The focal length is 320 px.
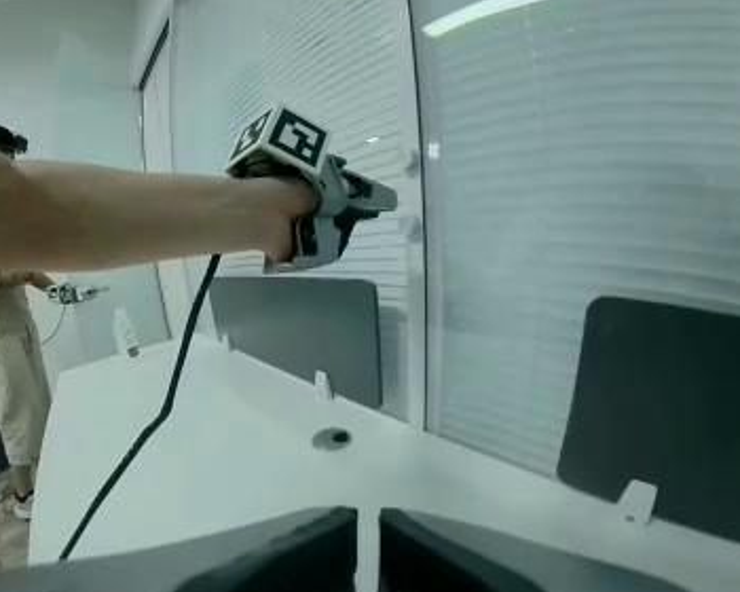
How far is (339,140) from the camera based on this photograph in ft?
1.60

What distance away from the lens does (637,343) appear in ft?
0.79

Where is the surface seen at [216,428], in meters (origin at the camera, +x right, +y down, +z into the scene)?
(-0.263, 0.219, 0.481)

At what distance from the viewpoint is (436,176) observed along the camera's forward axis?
1.280 feet

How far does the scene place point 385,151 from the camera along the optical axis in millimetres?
430

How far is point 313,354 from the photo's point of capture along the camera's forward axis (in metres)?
0.60

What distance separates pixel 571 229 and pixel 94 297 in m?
2.12

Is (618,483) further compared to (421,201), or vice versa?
(421,201)

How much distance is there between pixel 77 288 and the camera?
56.55 inches

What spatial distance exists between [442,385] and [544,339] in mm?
159

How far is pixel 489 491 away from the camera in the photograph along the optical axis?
0.981 ft

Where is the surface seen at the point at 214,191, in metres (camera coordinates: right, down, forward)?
(-0.131, -0.092, 0.257)

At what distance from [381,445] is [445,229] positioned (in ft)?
0.97

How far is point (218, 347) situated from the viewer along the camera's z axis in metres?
0.94

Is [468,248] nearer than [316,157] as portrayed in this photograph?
No

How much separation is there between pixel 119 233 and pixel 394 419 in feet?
1.39

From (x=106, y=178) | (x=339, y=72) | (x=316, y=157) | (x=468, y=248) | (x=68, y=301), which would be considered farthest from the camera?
(x=68, y=301)

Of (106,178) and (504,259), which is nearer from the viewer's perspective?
(106,178)

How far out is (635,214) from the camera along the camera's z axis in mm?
249

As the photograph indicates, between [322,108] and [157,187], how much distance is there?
35.8 centimetres

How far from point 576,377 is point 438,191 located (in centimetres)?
26.8

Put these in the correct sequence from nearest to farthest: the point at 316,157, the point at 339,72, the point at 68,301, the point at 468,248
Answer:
the point at 316,157 → the point at 468,248 → the point at 339,72 → the point at 68,301

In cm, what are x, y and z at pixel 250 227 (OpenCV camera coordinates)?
(-10.7, -6.4, 28.1)
